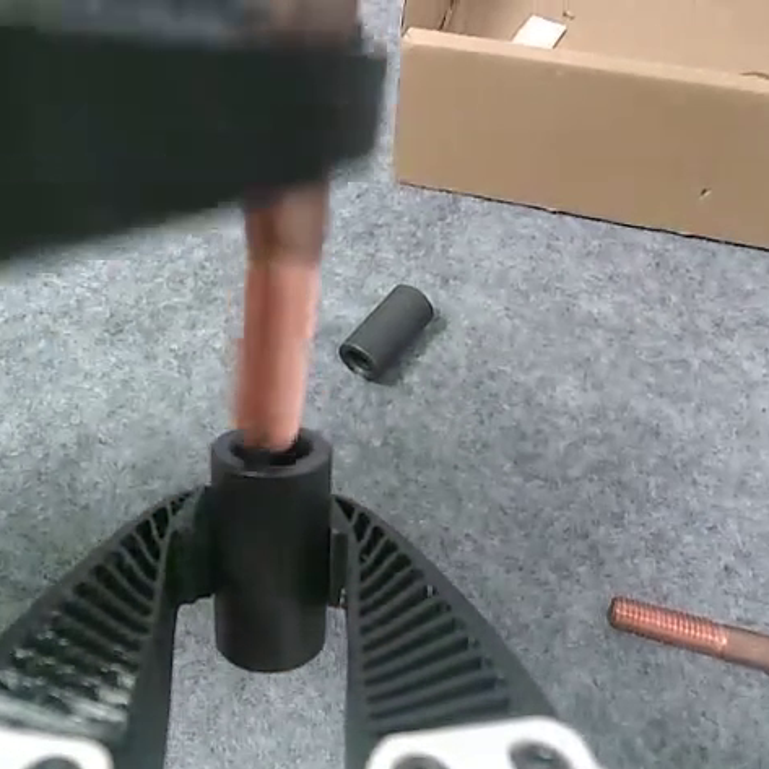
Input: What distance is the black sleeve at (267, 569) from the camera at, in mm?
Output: 110 millimeters
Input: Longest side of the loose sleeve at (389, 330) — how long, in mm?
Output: 38 millimeters
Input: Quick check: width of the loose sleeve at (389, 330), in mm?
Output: 19 millimeters
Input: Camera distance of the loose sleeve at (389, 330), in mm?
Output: 255 millimeters
